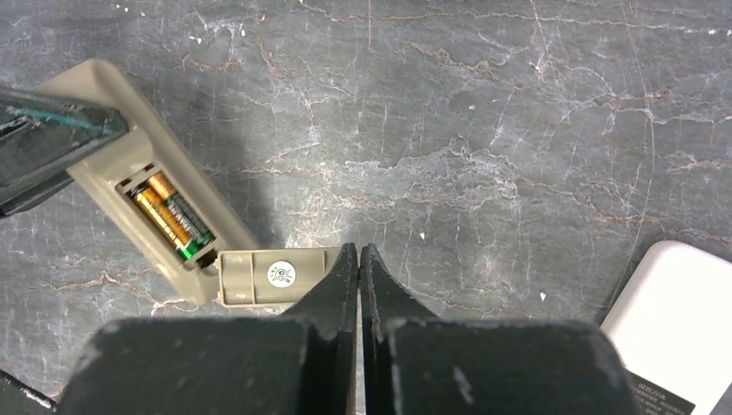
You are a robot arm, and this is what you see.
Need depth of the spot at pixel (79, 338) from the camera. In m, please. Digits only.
0.272
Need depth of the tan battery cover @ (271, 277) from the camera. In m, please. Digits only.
0.152
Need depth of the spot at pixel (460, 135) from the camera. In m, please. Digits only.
0.206
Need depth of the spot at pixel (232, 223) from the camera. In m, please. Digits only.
0.213
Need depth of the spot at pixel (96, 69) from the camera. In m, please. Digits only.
0.175
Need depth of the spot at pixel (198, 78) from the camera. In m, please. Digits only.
0.239
